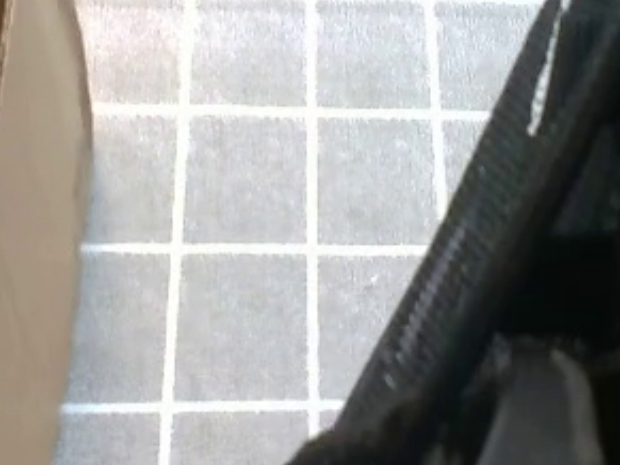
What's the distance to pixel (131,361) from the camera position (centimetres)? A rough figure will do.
36 cm
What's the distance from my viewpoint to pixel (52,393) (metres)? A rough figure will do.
0.33 m
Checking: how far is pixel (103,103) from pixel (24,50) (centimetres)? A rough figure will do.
13 cm
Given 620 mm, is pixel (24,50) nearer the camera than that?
Yes
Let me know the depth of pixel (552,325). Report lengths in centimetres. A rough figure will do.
12 cm
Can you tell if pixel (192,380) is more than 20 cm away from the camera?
Yes
